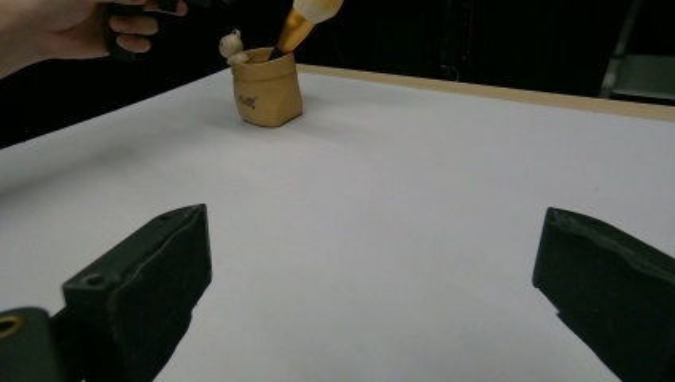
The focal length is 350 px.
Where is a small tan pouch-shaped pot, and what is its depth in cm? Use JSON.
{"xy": [268, 97], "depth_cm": 39.9}
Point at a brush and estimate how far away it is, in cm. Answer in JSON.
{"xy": [298, 26], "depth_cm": 37.4}
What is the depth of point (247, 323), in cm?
19.9
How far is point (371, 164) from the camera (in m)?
0.32
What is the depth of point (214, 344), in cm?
19.1
